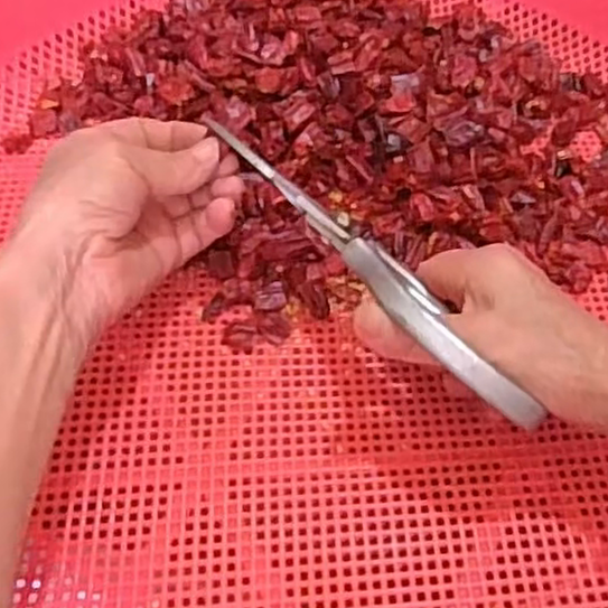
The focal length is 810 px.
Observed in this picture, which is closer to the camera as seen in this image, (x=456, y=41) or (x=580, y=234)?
(x=580, y=234)

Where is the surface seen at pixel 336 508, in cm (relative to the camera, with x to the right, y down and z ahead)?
(1.6, 9.0, 37.0)

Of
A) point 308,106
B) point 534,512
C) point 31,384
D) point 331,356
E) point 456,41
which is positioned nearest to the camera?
point 31,384

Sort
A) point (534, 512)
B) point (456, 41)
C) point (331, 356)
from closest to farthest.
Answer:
1. point (534, 512)
2. point (331, 356)
3. point (456, 41)

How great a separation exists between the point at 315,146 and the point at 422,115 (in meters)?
0.067

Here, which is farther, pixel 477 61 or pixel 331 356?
pixel 477 61

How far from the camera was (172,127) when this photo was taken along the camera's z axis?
40.3 centimetres

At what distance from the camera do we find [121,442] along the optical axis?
0.389 m

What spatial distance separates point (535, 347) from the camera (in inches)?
12.56

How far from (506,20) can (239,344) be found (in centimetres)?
30.7

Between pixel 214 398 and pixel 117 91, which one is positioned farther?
pixel 117 91

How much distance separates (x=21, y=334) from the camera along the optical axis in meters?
0.318

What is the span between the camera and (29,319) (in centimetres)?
32.1

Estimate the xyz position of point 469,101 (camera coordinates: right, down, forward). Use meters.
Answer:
(0.100, -0.122, 0.472)

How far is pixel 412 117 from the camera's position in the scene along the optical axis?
467mm

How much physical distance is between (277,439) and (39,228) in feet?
0.464

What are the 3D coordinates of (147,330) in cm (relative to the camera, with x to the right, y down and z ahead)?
(-7.7, 1.2, 42.0)

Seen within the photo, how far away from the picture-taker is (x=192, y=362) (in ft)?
1.349

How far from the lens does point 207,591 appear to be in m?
0.355

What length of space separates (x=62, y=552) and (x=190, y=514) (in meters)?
0.054

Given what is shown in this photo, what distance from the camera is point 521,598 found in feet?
1.141

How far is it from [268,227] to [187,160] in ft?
0.225

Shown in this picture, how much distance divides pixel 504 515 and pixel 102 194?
22.2 cm
